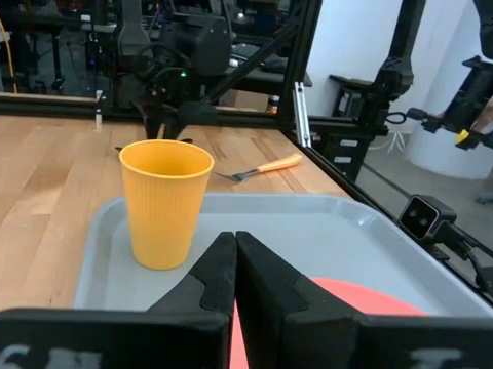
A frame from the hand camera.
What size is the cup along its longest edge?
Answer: 122mm
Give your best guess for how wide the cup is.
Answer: 67mm
